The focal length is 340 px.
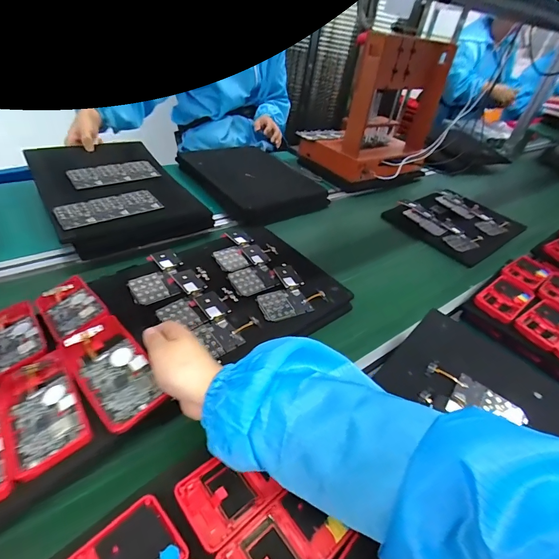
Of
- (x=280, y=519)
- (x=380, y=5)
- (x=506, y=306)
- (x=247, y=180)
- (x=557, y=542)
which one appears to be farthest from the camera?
(x=380, y=5)

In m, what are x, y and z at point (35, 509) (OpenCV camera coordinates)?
(-0.215, 0.203, 0.299)

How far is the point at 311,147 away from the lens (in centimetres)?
105.3

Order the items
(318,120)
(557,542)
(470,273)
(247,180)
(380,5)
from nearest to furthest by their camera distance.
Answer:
(557,542) < (470,273) < (247,180) < (380,5) < (318,120)

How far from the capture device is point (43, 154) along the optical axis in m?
0.721

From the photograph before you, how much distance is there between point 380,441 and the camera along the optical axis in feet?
0.831

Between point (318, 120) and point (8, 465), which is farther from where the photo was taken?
point (318, 120)

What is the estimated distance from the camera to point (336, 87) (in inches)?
73.20

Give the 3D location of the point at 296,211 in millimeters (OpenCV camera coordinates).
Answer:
(42, -167, 832)

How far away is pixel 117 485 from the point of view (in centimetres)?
33.4

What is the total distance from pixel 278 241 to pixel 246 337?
0.249m

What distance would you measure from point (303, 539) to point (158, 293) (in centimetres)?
35.6

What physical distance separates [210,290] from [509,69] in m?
2.128

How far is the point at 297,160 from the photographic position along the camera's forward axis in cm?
109.2

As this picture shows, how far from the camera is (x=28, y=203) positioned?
0.691 meters

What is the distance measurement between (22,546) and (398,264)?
2.437 feet

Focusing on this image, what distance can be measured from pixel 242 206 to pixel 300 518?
0.571 metres

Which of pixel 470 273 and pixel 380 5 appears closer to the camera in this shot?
pixel 470 273

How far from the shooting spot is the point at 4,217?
2.121 ft

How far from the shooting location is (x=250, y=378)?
0.910 feet

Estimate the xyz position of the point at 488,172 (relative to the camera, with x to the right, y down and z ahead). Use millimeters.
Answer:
(838, -430, 1362)

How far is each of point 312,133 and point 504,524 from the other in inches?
42.29

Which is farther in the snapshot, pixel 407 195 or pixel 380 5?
pixel 380 5
